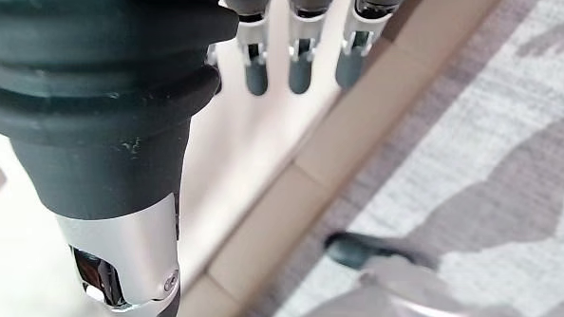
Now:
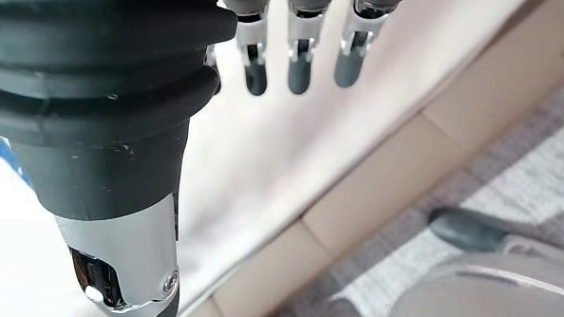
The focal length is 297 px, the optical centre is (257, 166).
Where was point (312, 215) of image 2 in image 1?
[216, 268]
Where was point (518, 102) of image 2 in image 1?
[358, 150]
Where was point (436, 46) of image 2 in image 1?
[287, 115]
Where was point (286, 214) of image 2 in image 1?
[189, 272]
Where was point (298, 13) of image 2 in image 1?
on the gripper
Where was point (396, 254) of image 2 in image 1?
[304, 284]
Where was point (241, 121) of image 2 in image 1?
hidden
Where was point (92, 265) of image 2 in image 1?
on the gripper
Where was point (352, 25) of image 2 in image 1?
on the gripper
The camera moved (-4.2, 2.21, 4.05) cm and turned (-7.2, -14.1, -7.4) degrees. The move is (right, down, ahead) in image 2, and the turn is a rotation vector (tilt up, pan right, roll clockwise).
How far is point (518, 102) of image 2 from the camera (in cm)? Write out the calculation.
Same point in image 1: (358, 150)
Lens distortion: small
Without the rotation = (358, 150) rotated by (7.2, 14.1, 7.4) degrees = (455, 128)
Parallax in x = 455 - 518 = -63 px
Pixels from centre = 455 - 257 = 198 px
Depth = (focal length × move right - pixels from centre × move ahead) / parallax = (297 × (-4.2) - 198 × 4.05) / (-63) = (-1247.4 - 801.9) / (-63) = -2049.3 / (-63) = 32.5 cm
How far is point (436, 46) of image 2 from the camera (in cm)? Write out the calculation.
Same point in image 1: (287, 115)
Lens distortion: small
Without the rotation = (287, 115) rotated by (7.2, 14.1, 7.4) degrees = (376, 81)
Parallax in x = 376 - 436 = -60 px
Pixels from centre = 376 - 257 = 119 px
Depth = (focal length × move right - pixels from centre × move ahead) / parallax = (297 × (-4.2) - 119 × 4.05) / (-60) = (-1247.4 - 481.95) / (-60) = -1729.35 / (-60) = 28.8 cm
